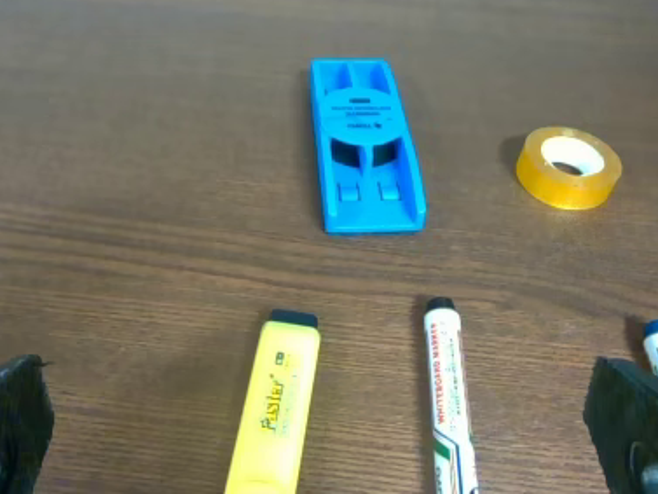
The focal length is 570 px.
[request] Please check if the tape's width goes beyond 30 mm. True or false?
[reply] true
[request] From the tape at (569, 168), how far is the yellow highlighter at (271, 414)?
[reply] The distance is about 228 mm.
